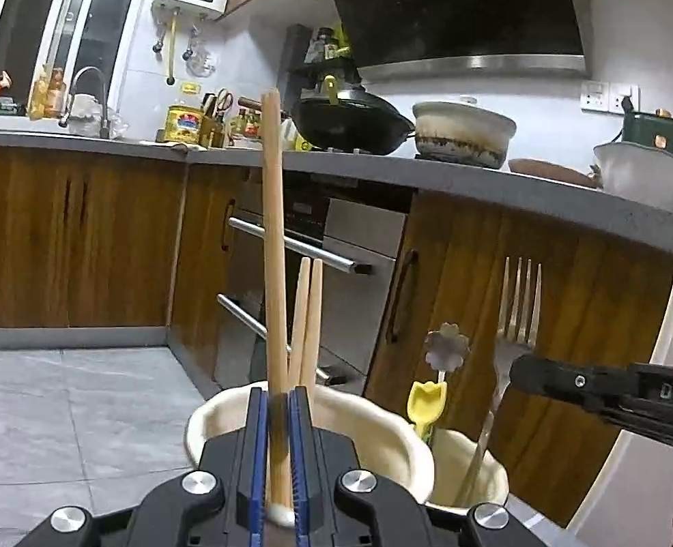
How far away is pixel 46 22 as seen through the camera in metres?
1.41

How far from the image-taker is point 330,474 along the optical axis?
0.270 ft

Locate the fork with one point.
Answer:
(519, 303)

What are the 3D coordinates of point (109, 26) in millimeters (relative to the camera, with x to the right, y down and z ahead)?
(-1081, -1283, 1626)

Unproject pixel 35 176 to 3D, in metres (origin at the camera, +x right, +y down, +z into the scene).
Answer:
(-0.977, -0.344, 1.101)

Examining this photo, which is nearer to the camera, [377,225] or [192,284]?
[377,225]

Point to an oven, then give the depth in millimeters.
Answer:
[358, 305], 743 millimeters

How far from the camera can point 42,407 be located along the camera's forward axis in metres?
0.96

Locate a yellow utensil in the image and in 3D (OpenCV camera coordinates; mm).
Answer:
(427, 402), at (53, 72, 227)

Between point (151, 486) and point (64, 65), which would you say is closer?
point (151, 486)

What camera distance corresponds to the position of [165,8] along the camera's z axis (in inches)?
64.60

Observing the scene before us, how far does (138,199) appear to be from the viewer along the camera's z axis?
1.36m

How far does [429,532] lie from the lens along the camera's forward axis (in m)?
0.07

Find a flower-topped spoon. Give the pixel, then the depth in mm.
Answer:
(444, 351), 240 mm

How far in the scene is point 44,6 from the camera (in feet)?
4.51

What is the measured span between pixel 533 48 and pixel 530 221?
0.76m

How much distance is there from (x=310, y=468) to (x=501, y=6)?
1.23m

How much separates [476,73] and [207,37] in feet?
4.49

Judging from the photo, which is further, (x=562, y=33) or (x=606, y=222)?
(x=562, y=33)

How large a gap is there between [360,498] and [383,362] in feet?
2.07

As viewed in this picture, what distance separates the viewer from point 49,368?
1162mm

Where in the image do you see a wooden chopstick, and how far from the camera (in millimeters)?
(275, 262), 132 millimeters

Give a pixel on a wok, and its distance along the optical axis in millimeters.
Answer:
(349, 116), 1077 millimeters
